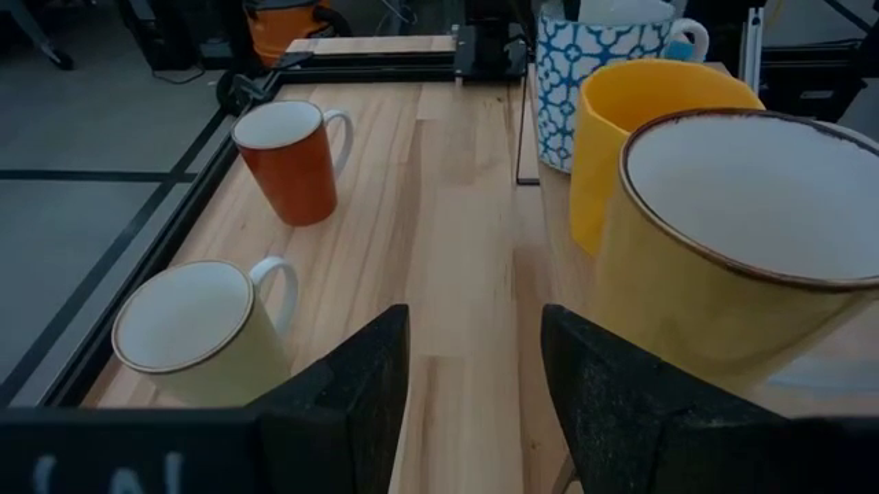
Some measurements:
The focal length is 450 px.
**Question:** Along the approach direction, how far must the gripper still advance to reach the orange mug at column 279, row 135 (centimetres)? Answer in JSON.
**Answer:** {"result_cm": 37.5}

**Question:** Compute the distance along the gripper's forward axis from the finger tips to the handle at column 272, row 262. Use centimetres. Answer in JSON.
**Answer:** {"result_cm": 24.2}

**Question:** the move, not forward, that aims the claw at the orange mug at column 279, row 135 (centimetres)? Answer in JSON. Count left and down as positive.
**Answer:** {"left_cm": 18.0, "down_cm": -1.2}

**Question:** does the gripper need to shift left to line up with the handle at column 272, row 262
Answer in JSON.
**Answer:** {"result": true}

